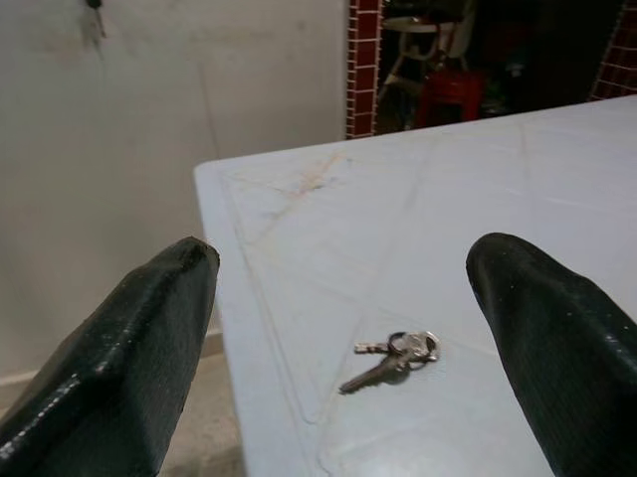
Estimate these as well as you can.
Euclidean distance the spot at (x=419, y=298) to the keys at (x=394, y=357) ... 5.8 centimetres
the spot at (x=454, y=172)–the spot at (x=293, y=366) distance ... 31.5 centimetres
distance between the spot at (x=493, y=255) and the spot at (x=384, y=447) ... 14.7 centimetres
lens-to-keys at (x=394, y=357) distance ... 24.4 centimetres
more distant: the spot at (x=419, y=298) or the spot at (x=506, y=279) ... the spot at (x=419, y=298)
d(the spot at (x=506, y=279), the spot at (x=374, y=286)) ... 21.6 centimetres
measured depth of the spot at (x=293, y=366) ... 24.3 centimetres
